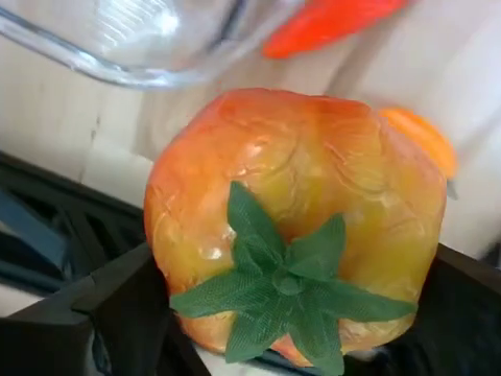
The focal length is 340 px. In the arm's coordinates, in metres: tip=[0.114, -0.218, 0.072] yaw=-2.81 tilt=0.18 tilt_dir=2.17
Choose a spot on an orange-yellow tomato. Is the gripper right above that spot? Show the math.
Orange-yellow tomato: at (297, 209)
Where the gripper would land: (289, 251)
Error right in the picture ≈ -0.002 m
Error up in the picture ≈ 0.034 m
Picture right, in the arm's axes = (cos(yaw), sin(yaw)) = (cos(-2.81), sin(-2.81)) = (-0.946, -0.326)
Picture up, in the arm's axes = (-sin(yaw), cos(yaw)) = (0.326, -0.946)
Move = error right × picture right + error up × picture up = -0.002 × (-0.946, -0.326) + 0.034 × (0.326, -0.946) = (0.013, -0.032) m
New position = tip + move = (0.114, -0.218) + (0.013, -0.032) = (0.127, -0.250) m
Distance to move = √(0.013² + (-0.032)²) = 0.035 m
Lined up (within 0.02 m)? 0.035 ≥ 0.02, so no
